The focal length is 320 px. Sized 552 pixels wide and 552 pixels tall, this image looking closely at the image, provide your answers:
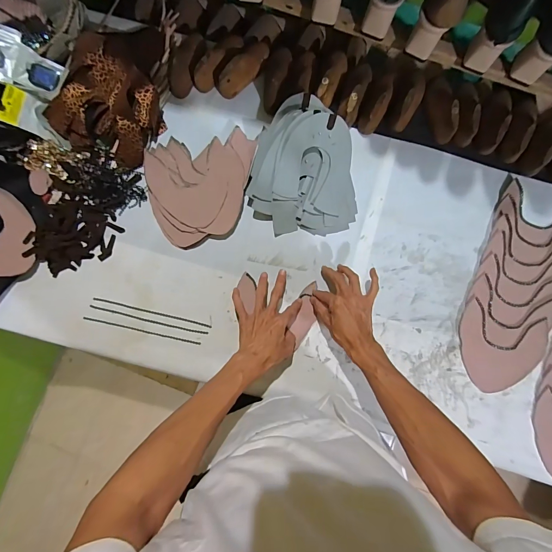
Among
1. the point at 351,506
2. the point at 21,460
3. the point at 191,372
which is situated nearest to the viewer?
the point at 351,506

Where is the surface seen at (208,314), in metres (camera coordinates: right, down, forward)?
(-0.135, 0.076, 0.631)

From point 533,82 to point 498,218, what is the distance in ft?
0.780

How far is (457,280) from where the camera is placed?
0.638 m

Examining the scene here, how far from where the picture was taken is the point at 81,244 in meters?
0.634

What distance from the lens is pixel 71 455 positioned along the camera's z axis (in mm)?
1329

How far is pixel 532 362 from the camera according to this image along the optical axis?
61.9cm

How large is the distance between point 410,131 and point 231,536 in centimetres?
74.1

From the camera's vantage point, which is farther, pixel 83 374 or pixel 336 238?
pixel 83 374

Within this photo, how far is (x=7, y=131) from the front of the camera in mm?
591

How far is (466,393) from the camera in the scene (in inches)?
24.50

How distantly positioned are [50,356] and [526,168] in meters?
1.712

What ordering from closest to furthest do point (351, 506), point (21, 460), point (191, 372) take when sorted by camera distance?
1. point (351, 506)
2. point (191, 372)
3. point (21, 460)

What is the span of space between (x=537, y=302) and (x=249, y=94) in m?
0.719

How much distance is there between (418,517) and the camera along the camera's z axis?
0.251m

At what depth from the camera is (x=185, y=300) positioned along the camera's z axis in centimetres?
63.8

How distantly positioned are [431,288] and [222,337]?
0.428 m

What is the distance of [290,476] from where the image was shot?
0.317 metres

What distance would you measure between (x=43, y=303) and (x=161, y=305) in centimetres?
23.1

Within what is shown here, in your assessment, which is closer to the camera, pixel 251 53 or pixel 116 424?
pixel 251 53

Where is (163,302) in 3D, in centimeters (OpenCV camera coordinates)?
(-22.5, 5.3, 63.5)

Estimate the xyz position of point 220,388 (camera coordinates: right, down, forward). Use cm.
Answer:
(-7.6, 15.5, 43.5)

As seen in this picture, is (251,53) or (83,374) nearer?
(251,53)
